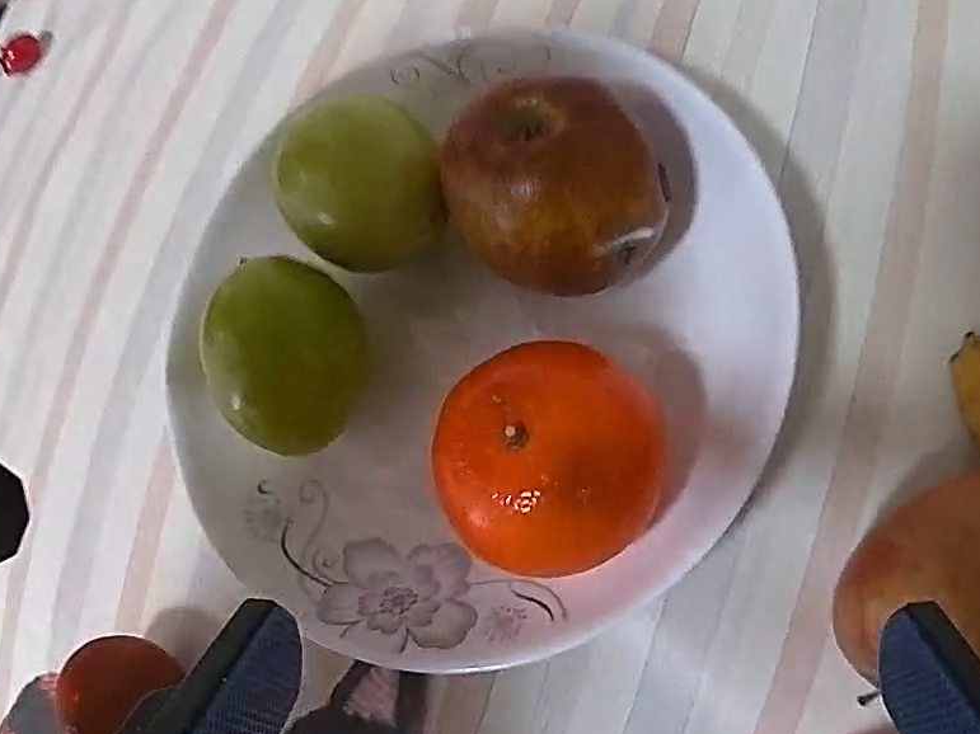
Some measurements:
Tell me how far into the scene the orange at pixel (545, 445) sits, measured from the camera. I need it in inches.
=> 7.4 inches
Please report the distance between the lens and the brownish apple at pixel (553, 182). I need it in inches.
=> 7.7 inches
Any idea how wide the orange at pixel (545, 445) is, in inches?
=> 2.3 inches
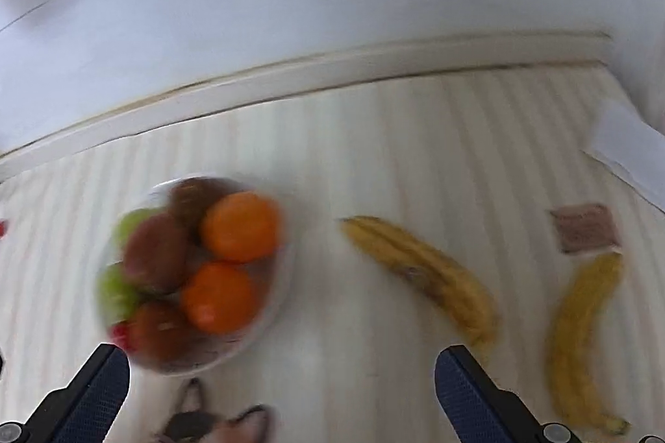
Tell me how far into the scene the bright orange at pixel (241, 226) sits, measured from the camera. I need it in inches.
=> 12.5 inches
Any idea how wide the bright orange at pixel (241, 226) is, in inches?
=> 2.6 inches
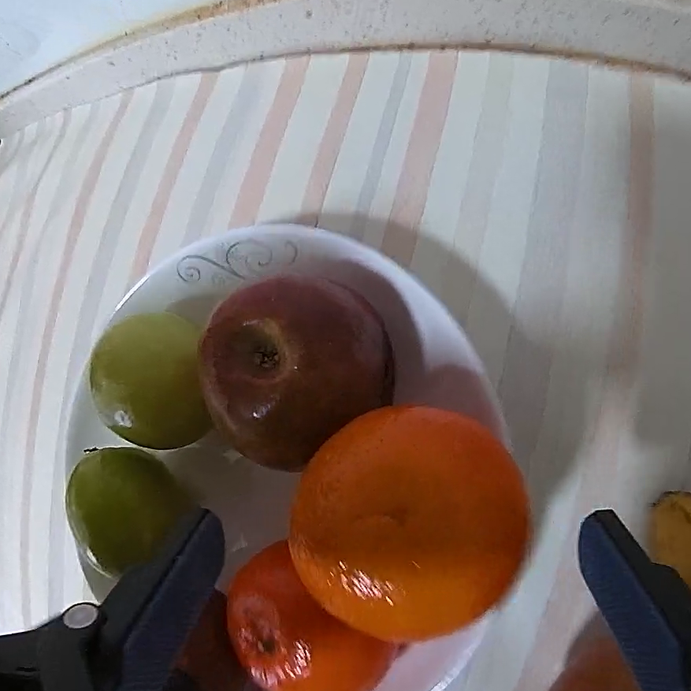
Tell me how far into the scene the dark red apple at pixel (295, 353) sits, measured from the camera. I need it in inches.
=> 5.2 inches
